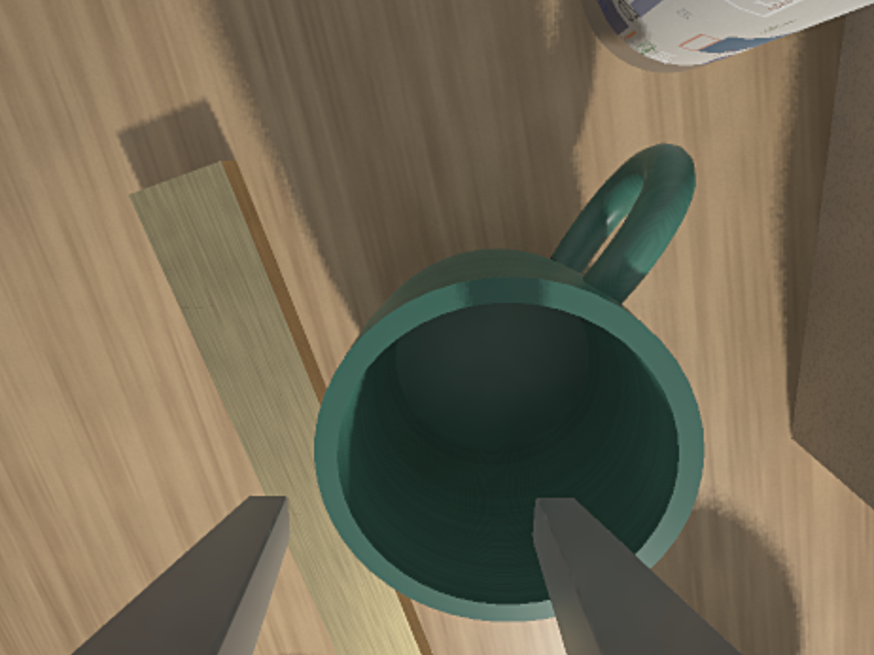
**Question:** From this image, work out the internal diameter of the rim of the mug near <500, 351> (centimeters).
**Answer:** 7.0

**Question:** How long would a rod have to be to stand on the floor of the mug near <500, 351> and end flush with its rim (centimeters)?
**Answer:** 6.5

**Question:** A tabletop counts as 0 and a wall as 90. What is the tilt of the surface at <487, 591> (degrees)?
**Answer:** 90

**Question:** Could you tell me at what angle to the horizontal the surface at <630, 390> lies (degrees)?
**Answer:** 87

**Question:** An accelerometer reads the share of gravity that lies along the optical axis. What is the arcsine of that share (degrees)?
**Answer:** 73

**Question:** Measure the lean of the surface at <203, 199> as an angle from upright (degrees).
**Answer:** 90

